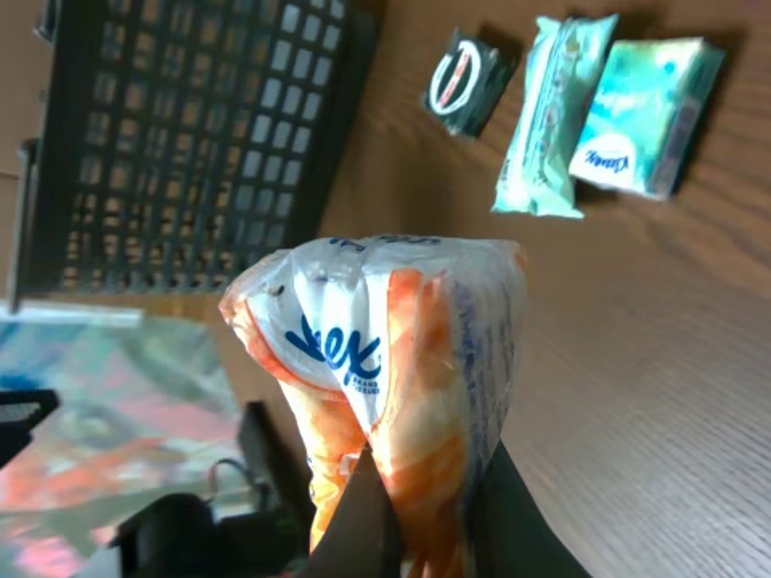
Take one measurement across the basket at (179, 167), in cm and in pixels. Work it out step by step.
Physical size ≈ 28.0 cm
Opposite edges: (21, 154), (339, 154)
Apparent size = 339 - 21 = 318 px
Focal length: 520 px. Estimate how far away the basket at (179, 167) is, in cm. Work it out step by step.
Depth = focal length · physical size / apparent size = 520 · 28.0 / 318 = 45.8 cm
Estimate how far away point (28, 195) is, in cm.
41.5
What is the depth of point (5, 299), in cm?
78.8
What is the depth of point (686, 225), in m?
0.26
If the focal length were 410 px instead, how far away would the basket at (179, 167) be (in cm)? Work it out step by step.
Depth = focal length · physical size / apparent size = 410 · 28.0 / 318 = 36.1 cm
